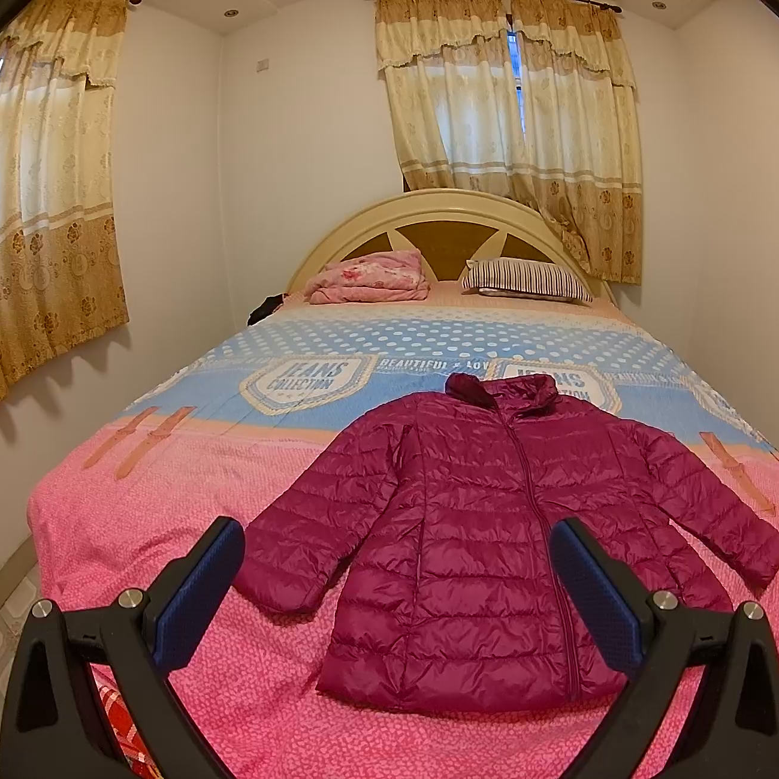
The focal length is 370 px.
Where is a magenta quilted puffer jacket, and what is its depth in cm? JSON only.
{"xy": [440, 493], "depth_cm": 43.9}
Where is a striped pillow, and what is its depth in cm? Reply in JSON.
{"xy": [506, 277], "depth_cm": 160.9}
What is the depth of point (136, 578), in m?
0.347
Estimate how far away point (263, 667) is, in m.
0.283
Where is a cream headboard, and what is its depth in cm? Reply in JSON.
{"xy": [453, 225], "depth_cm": 180.1}
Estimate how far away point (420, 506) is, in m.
0.424
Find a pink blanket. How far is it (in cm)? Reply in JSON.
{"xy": [383, 277], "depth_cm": 160.7}
